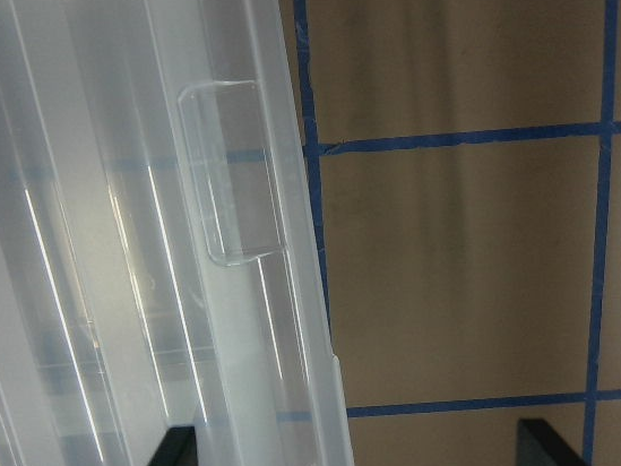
> Estimate depth: pixel (410,394).
47.3 cm
> Find the real distance, not the image one, between pixel (502,275) and pixel (494,106).
14.1 cm
> Looking at this photo, what's the depth of pixel (494,106)?
41.5 cm
> Pixel (502,275) is less than 30 cm from camera, true? Write 1 for yes and 0 for no.
0
> Is pixel (462,257) out past 100 cm from the camera? Write 1 for yes and 0 for no.
0
> Camera-to-pixel (569,459) range?
12.0 cm
> How far from the camera would you say pixel (356,270) is?
44.7 cm
